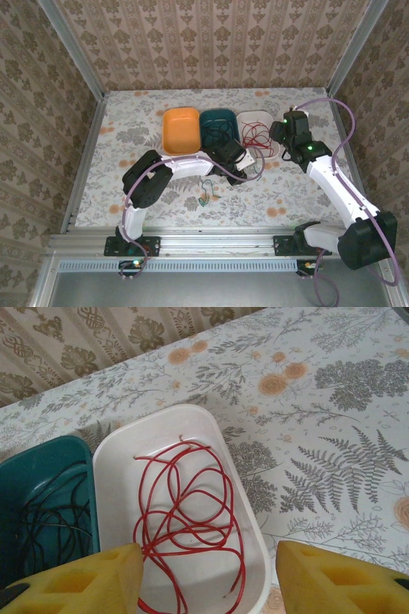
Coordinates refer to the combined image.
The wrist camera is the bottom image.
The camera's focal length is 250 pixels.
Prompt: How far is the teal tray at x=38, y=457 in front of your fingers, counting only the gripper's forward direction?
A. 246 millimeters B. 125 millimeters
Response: A

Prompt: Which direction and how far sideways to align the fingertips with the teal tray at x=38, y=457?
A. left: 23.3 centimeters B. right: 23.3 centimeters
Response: A

